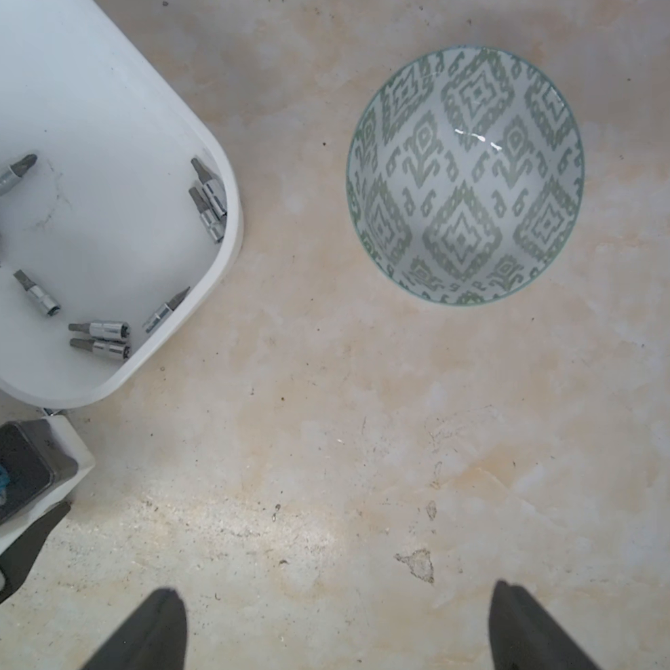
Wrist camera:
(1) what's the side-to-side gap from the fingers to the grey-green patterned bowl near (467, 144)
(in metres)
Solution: 0.07 m right.
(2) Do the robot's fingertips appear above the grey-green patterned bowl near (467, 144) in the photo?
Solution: No.
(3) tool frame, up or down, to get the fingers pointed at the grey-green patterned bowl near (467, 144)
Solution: Up.
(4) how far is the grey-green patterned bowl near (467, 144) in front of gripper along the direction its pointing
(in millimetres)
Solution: 224 mm.
